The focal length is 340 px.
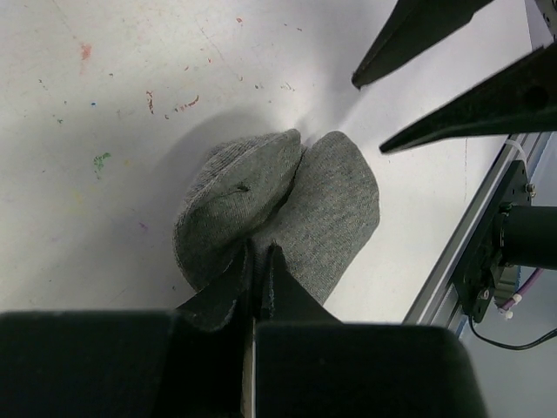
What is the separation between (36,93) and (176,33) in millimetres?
60

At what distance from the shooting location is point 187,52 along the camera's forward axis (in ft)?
0.48

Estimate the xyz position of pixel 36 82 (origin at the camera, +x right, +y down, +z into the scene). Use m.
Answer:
(-0.081, -0.043, 0.113)

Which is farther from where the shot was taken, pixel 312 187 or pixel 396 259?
pixel 396 259

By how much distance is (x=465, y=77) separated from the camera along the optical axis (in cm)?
32.0

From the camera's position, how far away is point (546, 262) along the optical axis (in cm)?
31.8

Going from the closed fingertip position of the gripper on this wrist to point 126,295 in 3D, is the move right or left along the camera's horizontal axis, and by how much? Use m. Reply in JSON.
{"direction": "left", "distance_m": 0.054}

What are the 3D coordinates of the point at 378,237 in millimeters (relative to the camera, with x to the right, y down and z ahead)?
(71, 18, 240)

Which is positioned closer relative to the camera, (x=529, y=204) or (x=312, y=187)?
(x=312, y=187)

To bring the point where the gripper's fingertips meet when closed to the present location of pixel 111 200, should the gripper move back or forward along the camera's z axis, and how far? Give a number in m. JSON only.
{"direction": "back", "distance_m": 0.020}

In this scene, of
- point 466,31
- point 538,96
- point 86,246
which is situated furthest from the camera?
point 466,31

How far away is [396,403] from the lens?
29 millimetres

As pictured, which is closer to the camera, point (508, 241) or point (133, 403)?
point (133, 403)

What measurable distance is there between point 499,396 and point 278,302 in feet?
1.49

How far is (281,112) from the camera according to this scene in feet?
0.59

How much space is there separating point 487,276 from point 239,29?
1.067 feet

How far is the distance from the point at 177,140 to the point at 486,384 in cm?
41.8

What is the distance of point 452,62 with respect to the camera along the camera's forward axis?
0.989 ft

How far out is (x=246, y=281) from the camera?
10.0 centimetres

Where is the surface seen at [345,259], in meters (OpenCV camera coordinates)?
(0.032, 0.023, 0.159)

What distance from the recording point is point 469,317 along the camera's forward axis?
32.8cm

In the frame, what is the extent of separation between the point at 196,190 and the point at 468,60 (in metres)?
0.32

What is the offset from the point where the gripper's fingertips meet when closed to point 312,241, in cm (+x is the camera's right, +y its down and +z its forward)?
(2.2, -0.4, 0.2)

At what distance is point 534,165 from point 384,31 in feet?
1.43

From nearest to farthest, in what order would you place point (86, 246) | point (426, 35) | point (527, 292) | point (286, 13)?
point (86, 246), point (426, 35), point (286, 13), point (527, 292)

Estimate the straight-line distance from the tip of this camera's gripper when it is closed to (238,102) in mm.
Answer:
72

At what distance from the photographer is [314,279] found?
0.498 ft
